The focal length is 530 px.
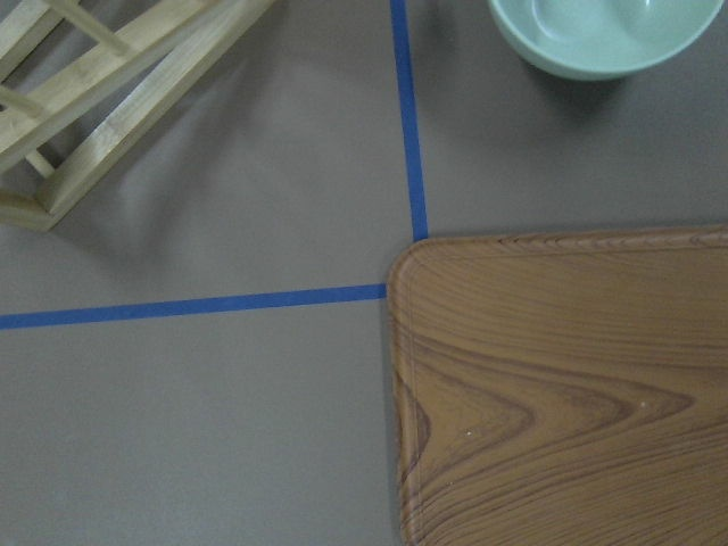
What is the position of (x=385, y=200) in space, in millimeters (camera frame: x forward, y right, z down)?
(350, 14, -50)

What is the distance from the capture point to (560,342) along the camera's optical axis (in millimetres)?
327

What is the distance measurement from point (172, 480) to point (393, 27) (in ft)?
1.105

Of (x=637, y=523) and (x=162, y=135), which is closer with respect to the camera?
(x=637, y=523)

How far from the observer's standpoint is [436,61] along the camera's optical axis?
0.350 m

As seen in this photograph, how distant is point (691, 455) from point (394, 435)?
7.07 inches

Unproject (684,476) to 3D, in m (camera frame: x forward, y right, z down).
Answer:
(0.319, 0.193, 0.121)

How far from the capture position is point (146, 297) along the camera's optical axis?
36.0 centimetres

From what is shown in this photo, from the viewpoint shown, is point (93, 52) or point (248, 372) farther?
point (248, 372)

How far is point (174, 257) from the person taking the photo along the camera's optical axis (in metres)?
0.359

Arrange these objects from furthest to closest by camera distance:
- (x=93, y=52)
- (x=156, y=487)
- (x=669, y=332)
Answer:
(x=156, y=487)
(x=669, y=332)
(x=93, y=52)

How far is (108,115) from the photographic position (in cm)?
36.4

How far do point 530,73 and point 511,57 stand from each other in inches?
0.65

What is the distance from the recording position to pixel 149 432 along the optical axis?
35.6 cm

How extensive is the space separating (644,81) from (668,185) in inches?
2.73

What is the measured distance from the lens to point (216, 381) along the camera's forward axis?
0.354m

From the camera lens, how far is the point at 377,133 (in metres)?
0.351

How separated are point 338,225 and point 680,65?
243 mm

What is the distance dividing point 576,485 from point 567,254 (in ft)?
0.468

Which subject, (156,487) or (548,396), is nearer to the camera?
(548,396)

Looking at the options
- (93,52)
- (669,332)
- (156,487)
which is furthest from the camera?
(156,487)

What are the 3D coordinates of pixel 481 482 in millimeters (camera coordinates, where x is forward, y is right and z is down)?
(330, 73, 129)

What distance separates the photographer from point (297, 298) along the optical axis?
35.2cm
